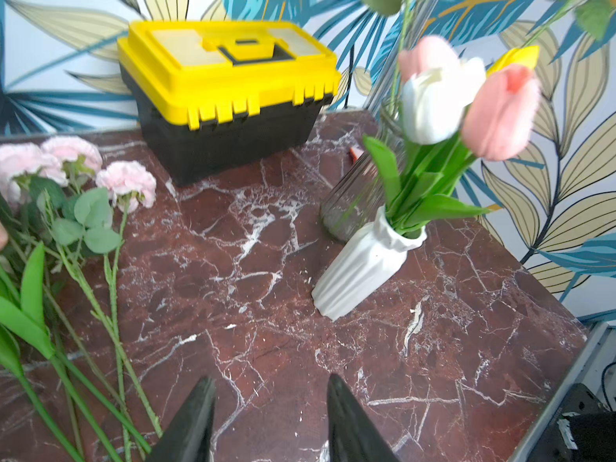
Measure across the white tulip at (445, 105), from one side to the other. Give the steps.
Physical span ≈ 3.8 cm
Edges: (435, 68), (453, 134)
Apparent span = √((453 − 435)² + (134 − 68)²) = 68 px
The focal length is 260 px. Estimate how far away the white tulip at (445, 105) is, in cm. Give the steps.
Depth = focal length × physical span ÷ apparent span = 260 × 3.8 ÷ 68 = 14.5 cm
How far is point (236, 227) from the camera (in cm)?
44.4
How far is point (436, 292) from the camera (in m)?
0.48
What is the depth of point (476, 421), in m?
0.36
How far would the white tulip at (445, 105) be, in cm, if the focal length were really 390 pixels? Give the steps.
Depth = focal length × physical span ÷ apparent span = 390 × 3.8 ÷ 68 = 21.8 cm
